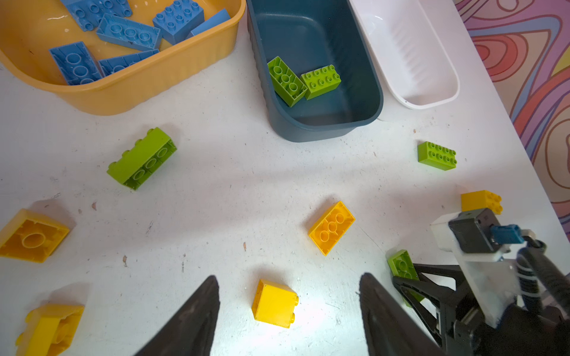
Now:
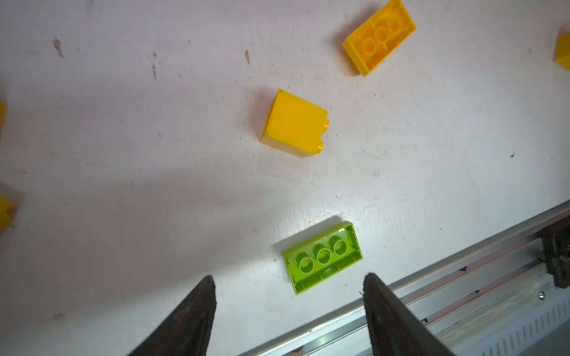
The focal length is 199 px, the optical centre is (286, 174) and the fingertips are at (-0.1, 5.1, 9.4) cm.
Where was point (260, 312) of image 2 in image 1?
out of view
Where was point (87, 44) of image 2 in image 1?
[143, 255]
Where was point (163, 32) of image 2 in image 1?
[191, 239]
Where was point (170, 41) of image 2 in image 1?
[195, 244]
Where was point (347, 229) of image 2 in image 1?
out of view
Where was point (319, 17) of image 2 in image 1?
[293, 211]
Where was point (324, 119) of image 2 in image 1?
[295, 299]
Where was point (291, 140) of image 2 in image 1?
[272, 320]
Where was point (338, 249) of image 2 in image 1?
out of view
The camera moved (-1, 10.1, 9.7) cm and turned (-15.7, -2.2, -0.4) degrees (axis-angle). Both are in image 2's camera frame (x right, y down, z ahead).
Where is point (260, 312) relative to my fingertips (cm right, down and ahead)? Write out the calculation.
Same point in image 1: out of view, so can't triangulate
Depth ~ 16.4 cm
Right of the camera ~ -2.1 cm
Down from the camera ~ 10.6 cm
Offset = (right, down, depth) - fingertips = (-2.1, 10.6, 16.4) - (-0.1, 5.1, 9.4) = (-2.0, 5.5, 7.0) cm
Between the fingers? no
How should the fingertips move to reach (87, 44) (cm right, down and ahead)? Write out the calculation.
Same point in image 1: (143, 255)
Lens distortion: small, but non-square pixels can throw off triangulation
Depth ~ 13.5 cm
Right of the camera ~ -13.6 cm
Down from the camera ~ -8.3 cm
Offset = (right, down, depth) - fingertips = (-13.6, -8.3, 13.5) - (-0.1, 5.1, 9.4) = (-13.5, -13.4, 4.1) cm
Between the fingers? no
